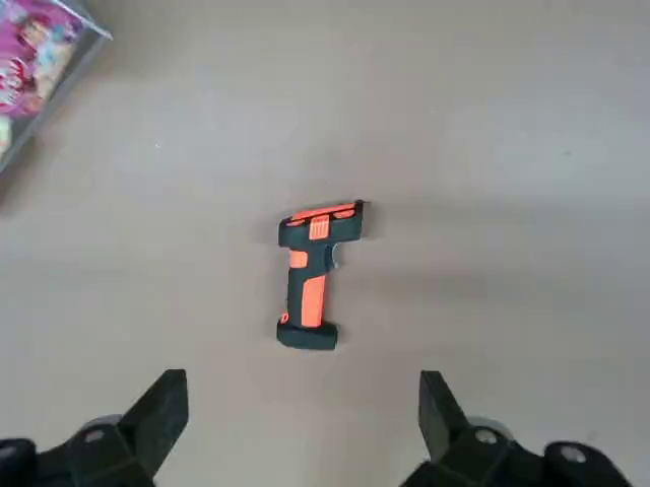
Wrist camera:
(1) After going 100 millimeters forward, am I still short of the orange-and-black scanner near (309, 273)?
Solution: Yep
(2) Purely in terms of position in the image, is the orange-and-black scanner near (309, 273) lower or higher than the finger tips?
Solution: Higher
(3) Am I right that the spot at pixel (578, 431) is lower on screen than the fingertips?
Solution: Yep
